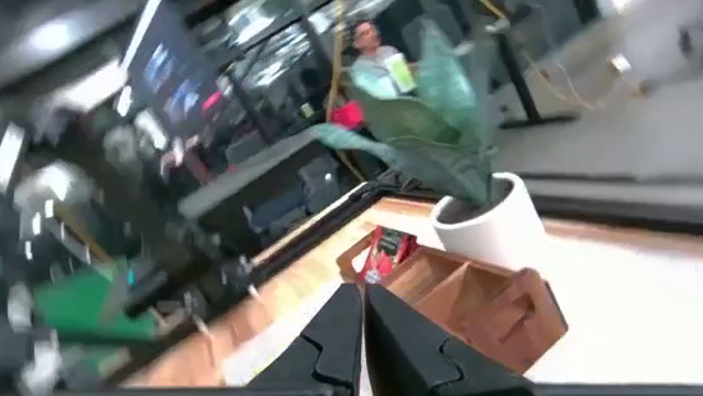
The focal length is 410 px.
How far to go forward till I'm level with the tray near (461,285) in cm?
22.7 cm

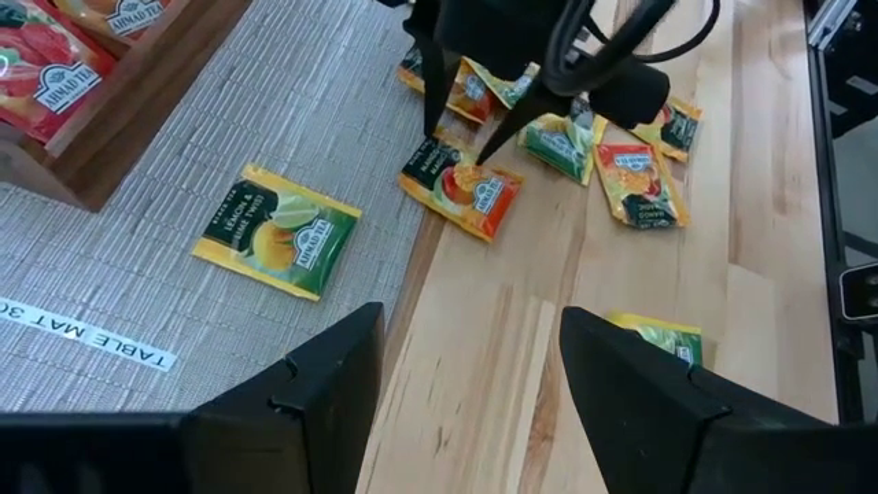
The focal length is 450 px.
How far to go forward till I'm level with the yellow-green packet near (276,232) in cm?
15.5 cm

